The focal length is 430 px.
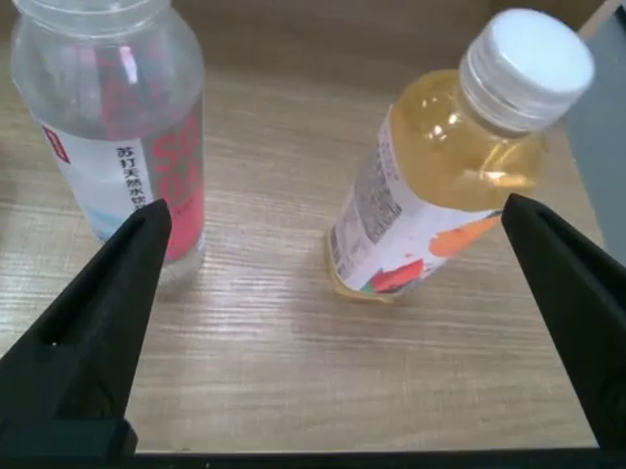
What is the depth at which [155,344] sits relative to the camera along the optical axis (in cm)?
23.1

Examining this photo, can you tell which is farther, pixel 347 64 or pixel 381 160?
pixel 347 64

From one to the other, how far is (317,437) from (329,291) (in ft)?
0.277

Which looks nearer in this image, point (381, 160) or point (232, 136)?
point (381, 160)

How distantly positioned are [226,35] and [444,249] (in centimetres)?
26.6

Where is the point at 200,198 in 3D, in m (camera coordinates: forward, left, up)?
(0.189, 0.051, 0.016)

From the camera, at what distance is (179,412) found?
219 mm

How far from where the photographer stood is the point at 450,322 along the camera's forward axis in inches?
10.95

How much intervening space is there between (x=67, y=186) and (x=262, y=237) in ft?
0.412

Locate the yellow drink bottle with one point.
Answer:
[446, 183]

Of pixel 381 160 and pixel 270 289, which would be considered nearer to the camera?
pixel 381 160

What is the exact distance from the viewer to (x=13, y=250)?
0.768ft

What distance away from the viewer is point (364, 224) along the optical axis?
0.676 ft

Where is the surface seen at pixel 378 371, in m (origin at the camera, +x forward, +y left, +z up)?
(0.253, -0.039, -0.082)

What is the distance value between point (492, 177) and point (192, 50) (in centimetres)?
10.7

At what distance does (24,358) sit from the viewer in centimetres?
6.8

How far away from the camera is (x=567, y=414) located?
0.880ft

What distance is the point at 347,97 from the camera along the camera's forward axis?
0.348 metres
